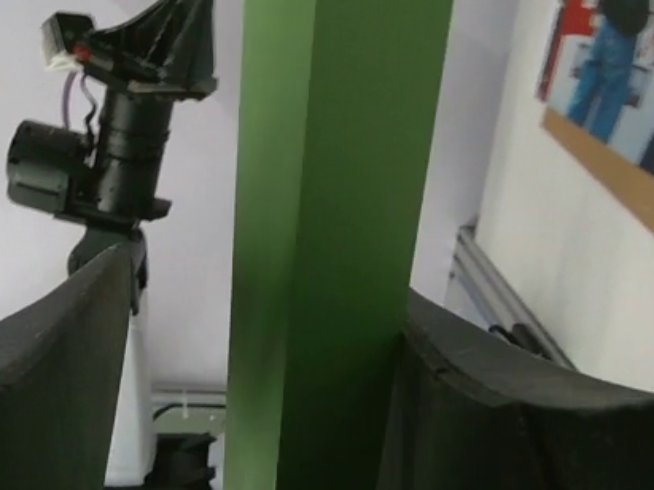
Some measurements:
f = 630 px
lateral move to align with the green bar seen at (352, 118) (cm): 1.6 right
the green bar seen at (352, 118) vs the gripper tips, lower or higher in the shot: higher
